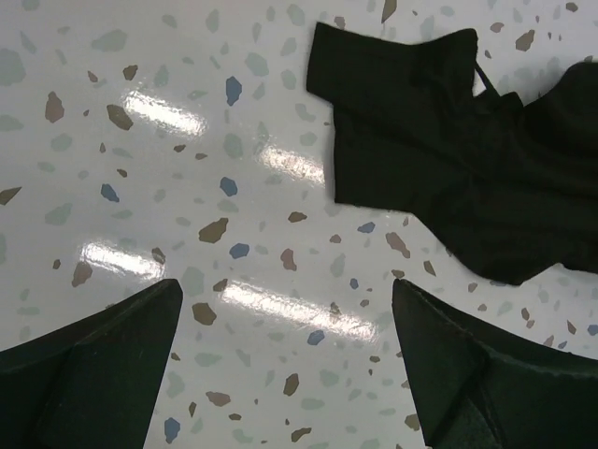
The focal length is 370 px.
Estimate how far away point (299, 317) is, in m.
0.31
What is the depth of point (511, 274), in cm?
34.5
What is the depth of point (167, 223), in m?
0.28
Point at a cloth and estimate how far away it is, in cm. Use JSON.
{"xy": [497, 173], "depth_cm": 33.5}
